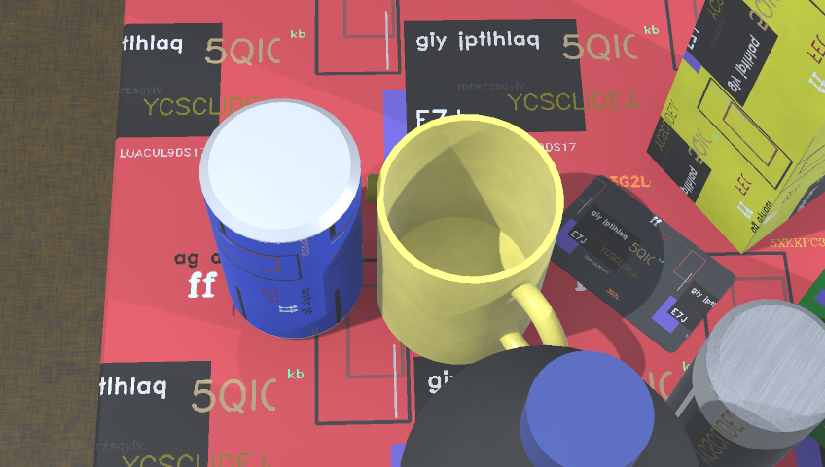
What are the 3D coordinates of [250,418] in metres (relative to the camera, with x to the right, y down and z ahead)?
(-0.076, 0.087, 0.638)

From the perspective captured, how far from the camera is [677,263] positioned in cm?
67.4

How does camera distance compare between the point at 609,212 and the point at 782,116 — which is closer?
the point at 782,116

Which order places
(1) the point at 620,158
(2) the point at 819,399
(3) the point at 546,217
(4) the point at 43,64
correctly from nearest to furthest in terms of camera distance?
(2) the point at 819,399 < (3) the point at 546,217 < (1) the point at 620,158 < (4) the point at 43,64

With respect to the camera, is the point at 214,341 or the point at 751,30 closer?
the point at 751,30

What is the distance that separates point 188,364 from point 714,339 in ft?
0.843

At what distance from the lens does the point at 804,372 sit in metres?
0.512

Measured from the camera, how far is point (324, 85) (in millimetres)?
712

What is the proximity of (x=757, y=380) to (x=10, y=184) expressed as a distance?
4.314 ft

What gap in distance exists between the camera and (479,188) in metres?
0.646

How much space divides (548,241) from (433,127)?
0.234ft

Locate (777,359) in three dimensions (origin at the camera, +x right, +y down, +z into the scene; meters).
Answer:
(0.137, 0.047, 0.514)

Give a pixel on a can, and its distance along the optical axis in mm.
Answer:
[286, 215], 547 mm

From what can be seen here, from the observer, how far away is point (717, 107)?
61.6 centimetres

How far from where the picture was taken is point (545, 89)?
2.343ft

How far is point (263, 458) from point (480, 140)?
177mm

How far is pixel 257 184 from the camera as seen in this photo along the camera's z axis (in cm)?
55.2

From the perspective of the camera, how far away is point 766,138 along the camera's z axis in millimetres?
596
